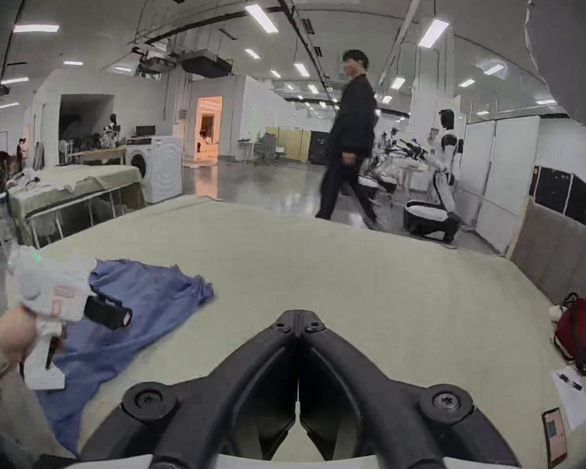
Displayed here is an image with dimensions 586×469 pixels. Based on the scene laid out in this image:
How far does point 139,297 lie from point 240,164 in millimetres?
6654

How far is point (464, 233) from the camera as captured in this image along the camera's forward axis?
2.517 metres

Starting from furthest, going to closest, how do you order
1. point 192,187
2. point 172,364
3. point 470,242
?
point 192,187
point 470,242
point 172,364

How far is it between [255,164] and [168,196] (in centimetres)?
430.4

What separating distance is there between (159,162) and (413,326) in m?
2.839

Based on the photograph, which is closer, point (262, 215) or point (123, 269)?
point (123, 269)

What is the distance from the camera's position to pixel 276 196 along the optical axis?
3.397 metres

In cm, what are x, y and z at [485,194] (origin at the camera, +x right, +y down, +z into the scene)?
(281.9, -54.8, 228.7)

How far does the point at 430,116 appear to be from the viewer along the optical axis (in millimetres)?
4298

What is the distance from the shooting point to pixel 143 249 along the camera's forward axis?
61.3cm

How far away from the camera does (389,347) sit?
0.380 meters

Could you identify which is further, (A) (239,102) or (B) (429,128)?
(A) (239,102)

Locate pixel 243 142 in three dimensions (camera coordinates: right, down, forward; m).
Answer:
(-1.634, -3.015, 6.549)

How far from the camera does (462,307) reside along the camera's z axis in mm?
488

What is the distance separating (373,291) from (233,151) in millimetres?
7167

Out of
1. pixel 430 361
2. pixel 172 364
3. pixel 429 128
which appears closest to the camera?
pixel 172 364

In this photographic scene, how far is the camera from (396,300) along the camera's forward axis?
528 mm

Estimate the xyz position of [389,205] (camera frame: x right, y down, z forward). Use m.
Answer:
(1.657, -0.484, 3.437)

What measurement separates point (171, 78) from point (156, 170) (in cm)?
631.3

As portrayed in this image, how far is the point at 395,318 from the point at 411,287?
0.573 ft

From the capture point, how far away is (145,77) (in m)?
4.874

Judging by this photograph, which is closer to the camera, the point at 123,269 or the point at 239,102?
the point at 123,269

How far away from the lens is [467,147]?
2.791m
